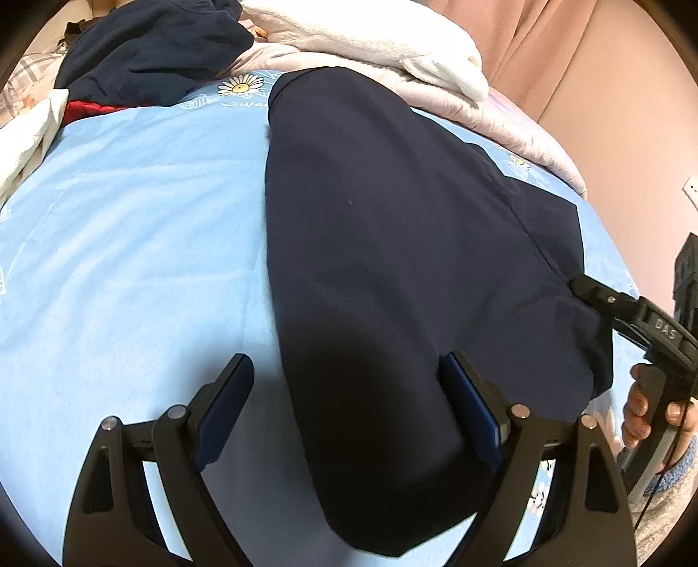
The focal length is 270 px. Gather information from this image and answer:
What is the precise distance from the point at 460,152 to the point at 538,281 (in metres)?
0.117

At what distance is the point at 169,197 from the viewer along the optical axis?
6.62 inches

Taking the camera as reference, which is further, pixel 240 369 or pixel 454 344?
pixel 454 344

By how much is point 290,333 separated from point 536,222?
201 millimetres

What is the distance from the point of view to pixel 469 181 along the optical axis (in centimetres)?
17.8

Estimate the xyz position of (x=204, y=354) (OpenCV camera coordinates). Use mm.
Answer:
(-72, 36, 116)

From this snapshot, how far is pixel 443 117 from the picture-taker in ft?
1.553

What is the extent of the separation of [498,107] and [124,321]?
827 mm

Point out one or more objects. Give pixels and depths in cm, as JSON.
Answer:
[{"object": "light blue bed sheet", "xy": [130, 217], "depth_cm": 14.7}, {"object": "dark navy garment", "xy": [392, 261], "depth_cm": 12.0}]

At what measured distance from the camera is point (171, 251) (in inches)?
5.65

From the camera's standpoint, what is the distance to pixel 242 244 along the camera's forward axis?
0.527 ft

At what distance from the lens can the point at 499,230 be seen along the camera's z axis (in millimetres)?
166

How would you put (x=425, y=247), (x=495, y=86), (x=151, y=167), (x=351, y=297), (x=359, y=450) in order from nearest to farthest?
(x=359, y=450) < (x=351, y=297) < (x=425, y=247) < (x=151, y=167) < (x=495, y=86)

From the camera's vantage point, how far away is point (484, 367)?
12.5 centimetres

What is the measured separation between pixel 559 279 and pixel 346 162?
17.8 cm

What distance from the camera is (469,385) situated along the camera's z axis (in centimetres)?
8.3

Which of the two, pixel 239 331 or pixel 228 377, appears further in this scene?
pixel 239 331

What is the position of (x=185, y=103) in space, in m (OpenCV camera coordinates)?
(-0.240, -0.266, 0.269)
